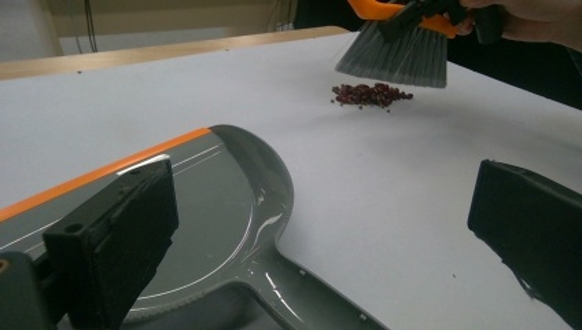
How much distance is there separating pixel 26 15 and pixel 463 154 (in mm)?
1638

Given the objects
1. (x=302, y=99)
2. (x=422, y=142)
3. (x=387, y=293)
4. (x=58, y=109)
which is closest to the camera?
(x=387, y=293)

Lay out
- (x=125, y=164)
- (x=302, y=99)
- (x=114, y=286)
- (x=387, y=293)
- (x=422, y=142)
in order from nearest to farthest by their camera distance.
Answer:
(x=114, y=286) < (x=387, y=293) < (x=125, y=164) < (x=422, y=142) < (x=302, y=99)

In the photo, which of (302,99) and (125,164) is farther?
(302,99)

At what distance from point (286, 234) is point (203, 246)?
0.182 ft

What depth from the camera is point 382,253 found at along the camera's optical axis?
0.208 metres

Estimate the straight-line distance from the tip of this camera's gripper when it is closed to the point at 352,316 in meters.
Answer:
0.072

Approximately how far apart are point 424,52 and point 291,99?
158mm

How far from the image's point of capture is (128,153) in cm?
24.6

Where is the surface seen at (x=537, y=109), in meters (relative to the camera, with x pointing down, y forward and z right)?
(-0.088, 0.466, 0.388)

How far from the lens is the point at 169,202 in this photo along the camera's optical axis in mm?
83

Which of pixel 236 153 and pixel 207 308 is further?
pixel 236 153

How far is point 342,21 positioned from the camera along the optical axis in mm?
1296

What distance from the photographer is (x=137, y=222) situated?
69 millimetres

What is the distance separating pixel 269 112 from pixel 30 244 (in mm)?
232

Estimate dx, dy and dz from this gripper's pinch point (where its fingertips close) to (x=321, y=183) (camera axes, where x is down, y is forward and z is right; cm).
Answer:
(1.4, 14.3, 1.6)

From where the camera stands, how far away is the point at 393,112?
1.248ft

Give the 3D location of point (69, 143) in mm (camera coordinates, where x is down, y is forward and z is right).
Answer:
(-18, 243, -183)

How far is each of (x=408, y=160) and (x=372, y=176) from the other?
0.182 feet

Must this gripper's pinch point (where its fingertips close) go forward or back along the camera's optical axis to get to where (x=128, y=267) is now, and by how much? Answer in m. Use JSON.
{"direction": "back", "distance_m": 0.045}

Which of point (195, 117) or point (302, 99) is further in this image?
point (302, 99)

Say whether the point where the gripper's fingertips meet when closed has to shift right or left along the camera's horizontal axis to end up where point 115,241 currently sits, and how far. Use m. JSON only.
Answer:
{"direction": "left", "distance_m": 0.046}

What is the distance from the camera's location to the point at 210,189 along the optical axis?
226 millimetres

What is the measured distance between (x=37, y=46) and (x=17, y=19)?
0.349ft

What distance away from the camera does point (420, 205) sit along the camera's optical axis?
0.252 m

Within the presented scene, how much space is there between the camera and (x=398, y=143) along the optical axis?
0.324 m

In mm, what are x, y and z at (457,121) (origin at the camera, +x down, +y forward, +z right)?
(-57, 388, 218)
